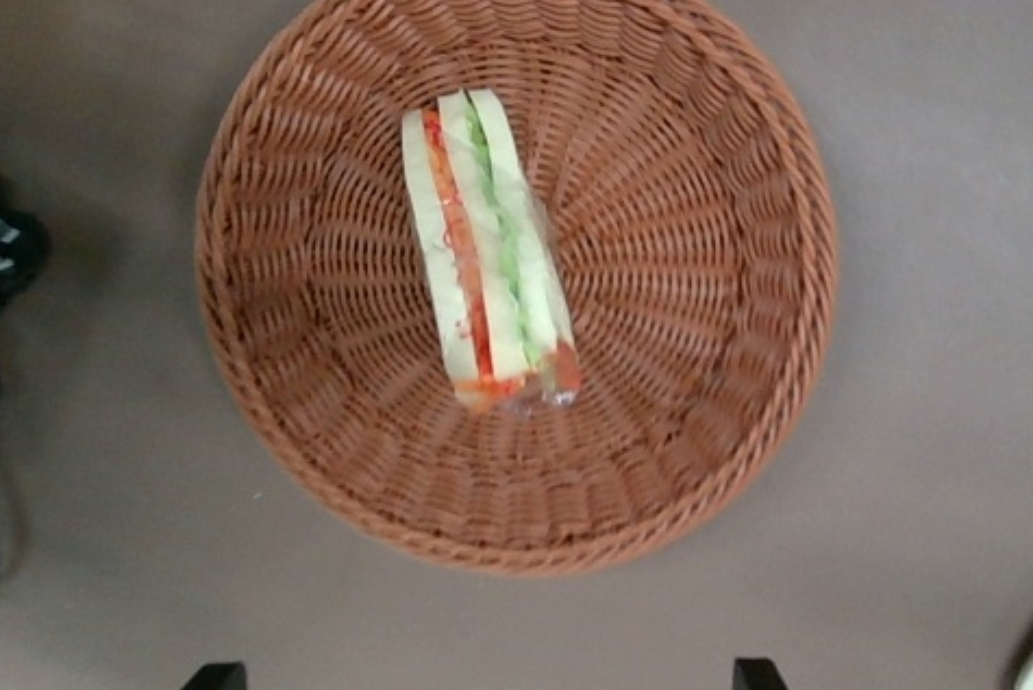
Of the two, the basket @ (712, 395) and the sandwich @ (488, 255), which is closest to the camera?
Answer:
sandwich
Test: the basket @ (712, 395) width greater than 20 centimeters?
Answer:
Yes.
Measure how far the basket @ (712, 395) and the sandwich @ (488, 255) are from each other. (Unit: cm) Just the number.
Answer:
15
